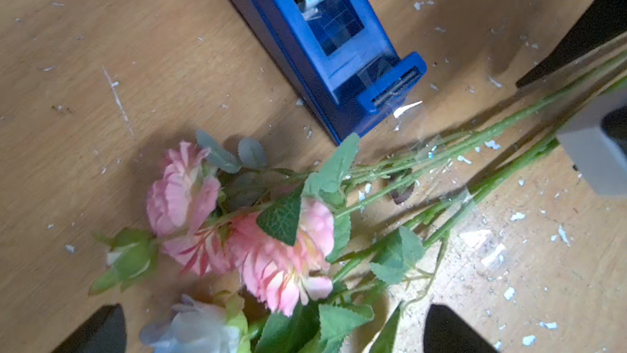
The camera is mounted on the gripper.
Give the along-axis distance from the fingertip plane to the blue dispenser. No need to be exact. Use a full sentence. The forward distance from the fingertips along the gripper's axis to the blue dispenser is 133 mm.
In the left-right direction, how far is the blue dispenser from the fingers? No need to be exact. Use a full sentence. Relative to the jaws, the side-to-side position of the blue dispenser is 43 mm right.
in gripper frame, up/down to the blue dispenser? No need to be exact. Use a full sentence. On the wrist cam picture, the blue dispenser is away from where the fingers aim, vertically, by 36 mm up.
